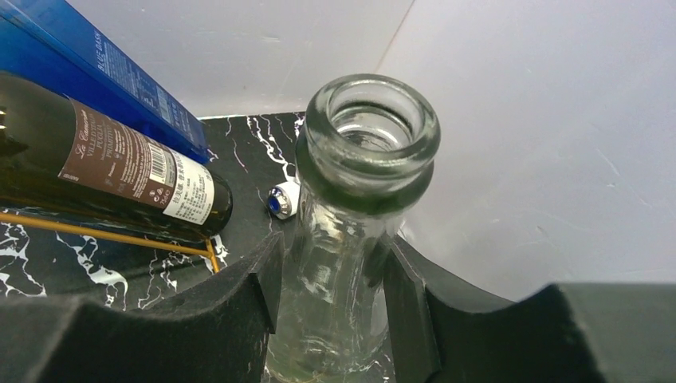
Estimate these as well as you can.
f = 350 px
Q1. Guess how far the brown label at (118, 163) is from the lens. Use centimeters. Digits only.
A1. 21.7

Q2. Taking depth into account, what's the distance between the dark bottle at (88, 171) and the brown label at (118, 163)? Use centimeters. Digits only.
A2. 1.9

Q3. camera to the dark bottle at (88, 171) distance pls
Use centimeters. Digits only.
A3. 20.1

